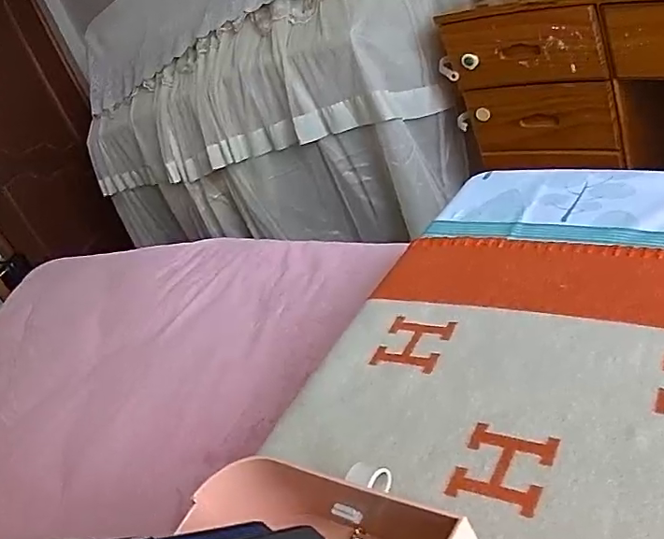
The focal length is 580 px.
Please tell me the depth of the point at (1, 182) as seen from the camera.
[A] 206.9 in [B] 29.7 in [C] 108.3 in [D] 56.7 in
[C]
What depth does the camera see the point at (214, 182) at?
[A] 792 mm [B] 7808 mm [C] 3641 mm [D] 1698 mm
[D]
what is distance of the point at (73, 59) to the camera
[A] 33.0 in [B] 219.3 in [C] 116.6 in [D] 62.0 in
[C]
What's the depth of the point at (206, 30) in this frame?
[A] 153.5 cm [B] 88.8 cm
[A]
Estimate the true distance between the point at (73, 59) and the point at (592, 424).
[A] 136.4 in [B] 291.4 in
[A]
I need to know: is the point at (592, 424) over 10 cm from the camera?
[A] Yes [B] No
[A]
